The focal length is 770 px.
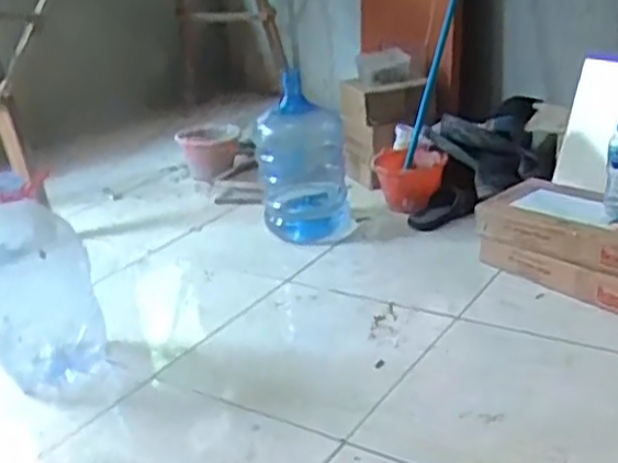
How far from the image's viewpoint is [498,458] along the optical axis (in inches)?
49.19

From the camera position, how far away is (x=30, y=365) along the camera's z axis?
1579 mm

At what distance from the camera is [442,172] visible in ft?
6.970

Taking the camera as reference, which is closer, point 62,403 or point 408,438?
point 408,438

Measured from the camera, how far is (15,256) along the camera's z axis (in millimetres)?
1496

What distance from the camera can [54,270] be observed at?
1.523 metres

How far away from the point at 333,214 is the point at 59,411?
835mm

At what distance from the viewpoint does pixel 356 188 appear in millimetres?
2128

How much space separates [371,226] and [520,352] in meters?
0.675

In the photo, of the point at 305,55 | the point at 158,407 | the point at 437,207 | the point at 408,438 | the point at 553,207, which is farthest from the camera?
the point at 305,55

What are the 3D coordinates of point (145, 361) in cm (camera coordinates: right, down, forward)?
(-34.2, 27.3, 163.1)

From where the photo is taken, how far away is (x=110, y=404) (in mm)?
1598

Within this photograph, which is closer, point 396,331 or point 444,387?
point 444,387

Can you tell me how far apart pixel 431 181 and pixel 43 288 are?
108.5 cm

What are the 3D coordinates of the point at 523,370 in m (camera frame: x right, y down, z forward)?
(0.403, 0.261, 1.429)

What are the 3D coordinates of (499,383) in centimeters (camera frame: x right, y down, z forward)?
(35.6, 28.4, 142.0)

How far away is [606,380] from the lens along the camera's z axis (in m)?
1.392

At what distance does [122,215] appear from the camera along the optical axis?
2370 millimetres

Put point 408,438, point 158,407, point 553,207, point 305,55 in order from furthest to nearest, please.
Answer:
point 305,55
point 553,207
point 158,407
point 408,438

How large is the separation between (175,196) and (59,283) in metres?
0.812

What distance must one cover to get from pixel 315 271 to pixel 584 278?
680 millimetres

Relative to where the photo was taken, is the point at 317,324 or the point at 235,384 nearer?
the point at 235,384

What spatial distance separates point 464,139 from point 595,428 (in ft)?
3.232
